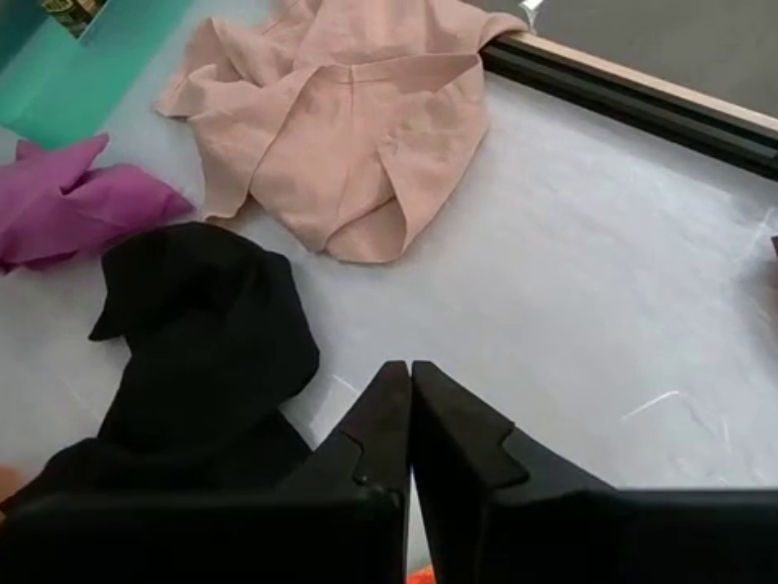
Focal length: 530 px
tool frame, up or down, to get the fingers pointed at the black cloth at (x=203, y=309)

down

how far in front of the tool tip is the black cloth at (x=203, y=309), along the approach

about 23.2 cm

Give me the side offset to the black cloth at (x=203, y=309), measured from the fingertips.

left 11.9 cm

